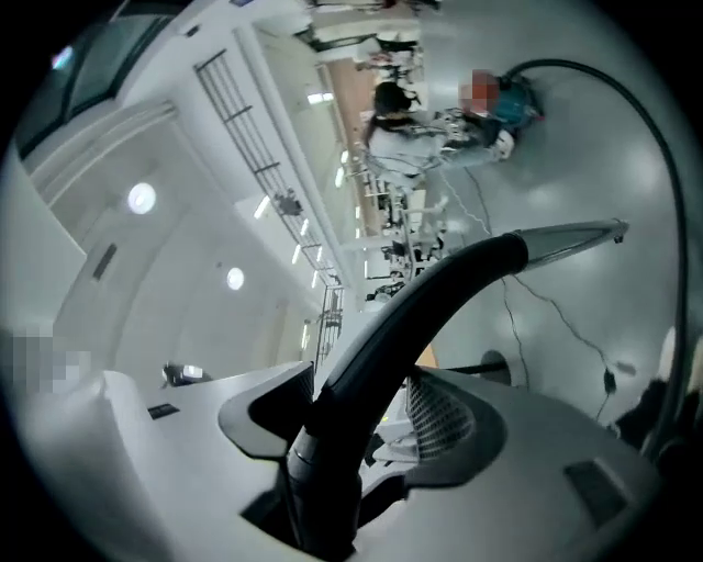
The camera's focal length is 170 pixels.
Input: Work out how far the surface at (x=230, y=189) is from the surface at (x=227, y=190). Use a full sentence.
Output: The surface at (x=230, y=189) and the surface at (x=227, y=190) sit about 0.09 metres from each other.
Input: Guess how far the surface at (x=328, y=345) is from the lens. Use a full sentence.
Output: Measured from the camera, the surface at (x=328, y=345) is 6.51 metres away.
Input: How far away from the viewer does the surface at (x=230, y=189) sit? Use a full sentence.
Output: From the viewpoint of this photo, the surface at (x=230, y=189) is 3.36 metres away.
Input: whether the surface at (x=349, y=281) is farther from the viewer than the surface at (x=227, y=190)
True or false?
Output: true
Input: So how far is the surface at (x=286, y=212) from the surface at (x=281, y=201)? Use a full sentence.
Output: The distance separating the surface at (x=286, y=212) and the surface at (x=281, y=201) is roughly 0.36 metres.
